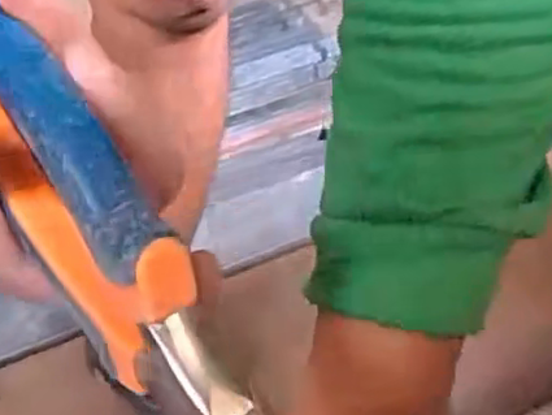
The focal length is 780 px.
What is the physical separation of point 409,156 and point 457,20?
4.5 cm

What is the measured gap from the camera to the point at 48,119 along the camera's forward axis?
0.19 metres

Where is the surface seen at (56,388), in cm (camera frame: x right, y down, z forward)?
(-24.7, 20.5, 84.2)

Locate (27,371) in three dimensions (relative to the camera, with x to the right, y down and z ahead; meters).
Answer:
(-0.284, 0.189, 0.852)

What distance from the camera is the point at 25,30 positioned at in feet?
0.64

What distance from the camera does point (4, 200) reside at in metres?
0.23

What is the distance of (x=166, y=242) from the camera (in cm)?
17.7

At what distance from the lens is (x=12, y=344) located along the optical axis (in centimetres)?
87.5

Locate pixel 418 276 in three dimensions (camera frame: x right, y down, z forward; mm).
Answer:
(46, 24, 281)

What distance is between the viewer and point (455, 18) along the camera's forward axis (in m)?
0.28

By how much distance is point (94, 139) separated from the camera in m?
0.19

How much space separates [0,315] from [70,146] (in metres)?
0.77

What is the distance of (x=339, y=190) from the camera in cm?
30.1

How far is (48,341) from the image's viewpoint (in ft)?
2.92
